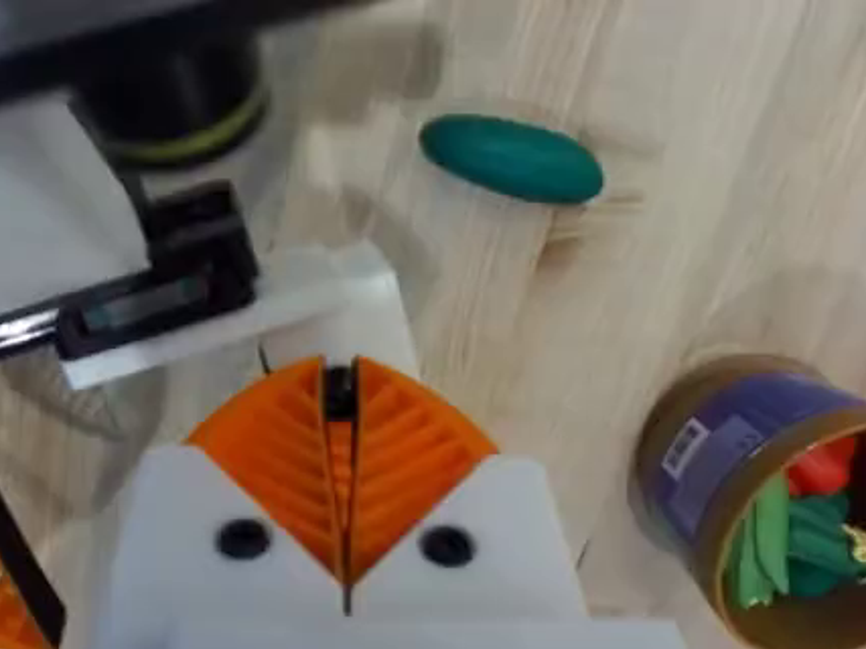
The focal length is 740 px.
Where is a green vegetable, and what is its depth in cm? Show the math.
Location: (512, 157)
Edges: (419, 129), (604, 185)
Size in the image = sqrt((604 - 419)^2 + (185 - 129)^2) = 193 px
Physical size ≈ 9.1 cm
Distance = focal length * physical size / size in the image = 740 * 9.1 / 193 = 34.9 cm
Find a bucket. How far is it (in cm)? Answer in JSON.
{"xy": [765, 506], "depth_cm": 35.9}
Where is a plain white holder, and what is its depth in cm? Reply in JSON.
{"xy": [329, 305], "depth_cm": 19.1}
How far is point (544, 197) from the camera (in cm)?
35.2
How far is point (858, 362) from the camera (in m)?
0.44
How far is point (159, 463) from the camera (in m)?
0.17
